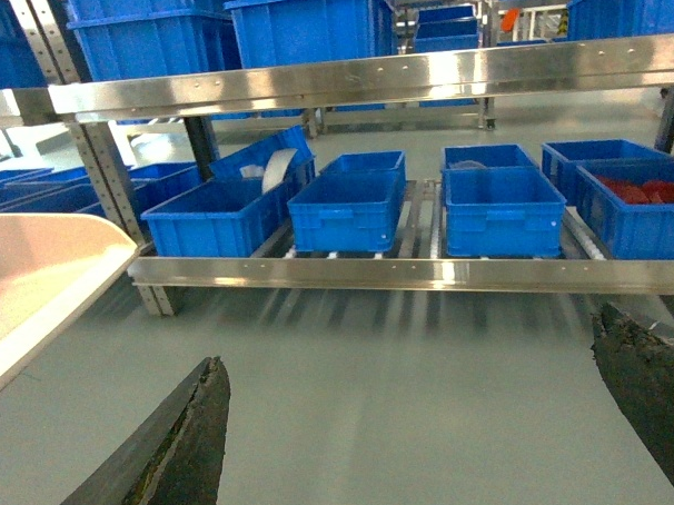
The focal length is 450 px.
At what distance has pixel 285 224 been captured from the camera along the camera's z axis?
1.742 m

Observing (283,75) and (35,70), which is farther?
(35,70)

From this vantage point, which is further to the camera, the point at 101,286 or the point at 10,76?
the point at 10,76

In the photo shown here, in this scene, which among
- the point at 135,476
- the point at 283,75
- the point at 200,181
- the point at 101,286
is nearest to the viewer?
the point at 135,476

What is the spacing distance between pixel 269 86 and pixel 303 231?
1.661ft

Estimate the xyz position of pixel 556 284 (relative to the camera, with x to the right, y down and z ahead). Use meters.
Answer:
(0.636, 0.092, 1.265)

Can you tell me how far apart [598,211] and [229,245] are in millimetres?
1171

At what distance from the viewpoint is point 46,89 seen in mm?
1343

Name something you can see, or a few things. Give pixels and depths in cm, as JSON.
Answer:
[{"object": "tray", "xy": [45, 267], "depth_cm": 31.8}]

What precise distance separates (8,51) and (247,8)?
86.2 centimetres

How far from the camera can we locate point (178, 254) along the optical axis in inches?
59.19

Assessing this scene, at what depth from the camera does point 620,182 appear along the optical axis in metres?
1.577

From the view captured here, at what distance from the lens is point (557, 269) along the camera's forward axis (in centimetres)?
124.7

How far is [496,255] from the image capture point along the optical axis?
1338 millimetres

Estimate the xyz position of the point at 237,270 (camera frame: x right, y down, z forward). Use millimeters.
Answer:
(-321, 60, 1454)

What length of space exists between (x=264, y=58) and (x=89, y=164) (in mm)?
772

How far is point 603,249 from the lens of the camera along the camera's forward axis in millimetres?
1321

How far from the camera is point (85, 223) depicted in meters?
0.316
